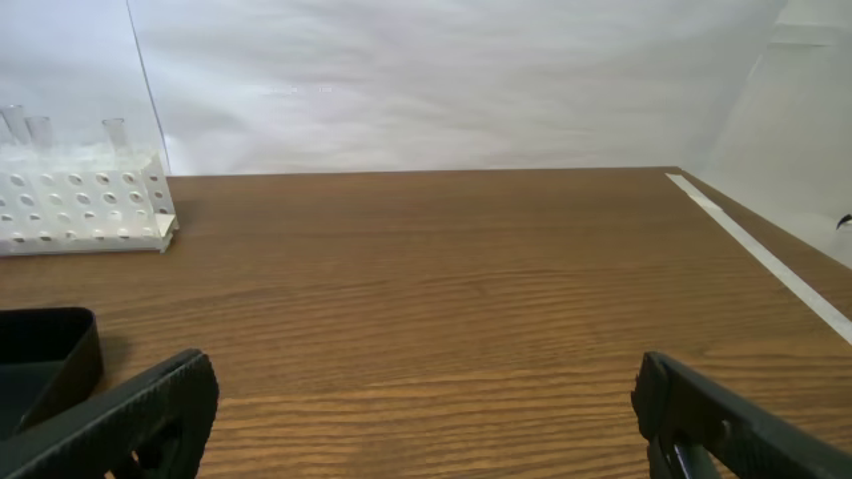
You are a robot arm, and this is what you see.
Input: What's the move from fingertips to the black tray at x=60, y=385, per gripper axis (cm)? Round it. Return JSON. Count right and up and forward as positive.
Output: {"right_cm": -22, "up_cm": -12, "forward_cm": 11}
